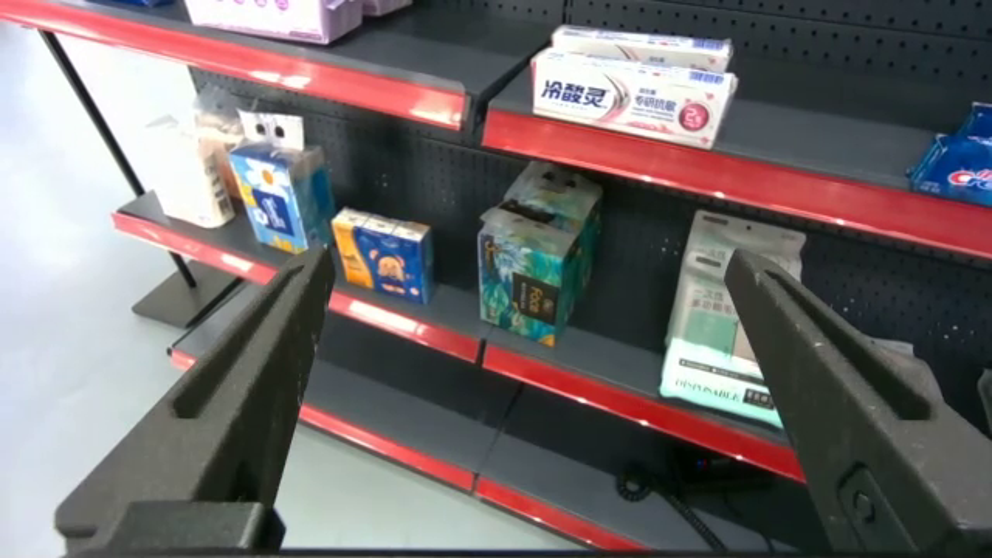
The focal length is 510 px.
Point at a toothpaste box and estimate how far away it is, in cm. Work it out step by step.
Pixel: (645, 99)
Edges: (533, 86), (724, 111)
Span in pixels = √((724 − 533)² + (111 − 86)²) = 193 px
Actual span ≈ 18.4 cm
Distance = focal length × actual span ÷ span in pixels = 510 × 18.4 ÷ 193 = 48.6 cm
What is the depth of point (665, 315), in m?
0.85
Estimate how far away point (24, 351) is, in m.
1.41
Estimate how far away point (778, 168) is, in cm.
46.9
